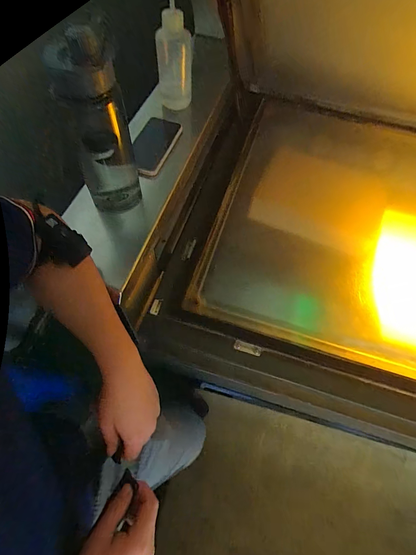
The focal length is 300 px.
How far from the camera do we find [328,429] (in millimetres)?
1159

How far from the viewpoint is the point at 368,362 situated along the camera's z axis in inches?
21.56

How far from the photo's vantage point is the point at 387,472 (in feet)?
3.58

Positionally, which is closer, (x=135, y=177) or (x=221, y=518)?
(x=135, y=177)

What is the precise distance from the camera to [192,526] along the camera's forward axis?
1003mm

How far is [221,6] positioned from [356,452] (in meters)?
1.39

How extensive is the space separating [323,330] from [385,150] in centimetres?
74.0

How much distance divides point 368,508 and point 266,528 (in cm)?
37.7

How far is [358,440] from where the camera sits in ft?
3.76

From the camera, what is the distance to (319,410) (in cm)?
118.7

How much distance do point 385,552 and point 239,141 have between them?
1.42 meters

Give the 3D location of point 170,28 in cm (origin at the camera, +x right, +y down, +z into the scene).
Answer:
(-6.6, -44.0, 52.2)

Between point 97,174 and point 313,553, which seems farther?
point 313,553

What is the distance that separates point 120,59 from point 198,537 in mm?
1352

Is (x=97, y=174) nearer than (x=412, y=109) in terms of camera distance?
Yes

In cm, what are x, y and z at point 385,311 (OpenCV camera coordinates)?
(63.6, 12.2, 106.2)

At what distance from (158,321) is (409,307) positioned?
0.91m

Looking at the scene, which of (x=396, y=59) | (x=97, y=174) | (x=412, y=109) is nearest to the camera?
(x=97, y=174)

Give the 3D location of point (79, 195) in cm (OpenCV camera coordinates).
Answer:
(-22.0, -14.1, 50.6)

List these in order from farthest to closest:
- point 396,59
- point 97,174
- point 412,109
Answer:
point 412,109 → point 396,59 → point 97,174

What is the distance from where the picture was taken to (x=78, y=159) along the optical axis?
1.495ft

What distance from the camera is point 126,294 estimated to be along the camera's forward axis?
1.686 ft

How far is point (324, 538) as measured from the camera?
1026 millimetres
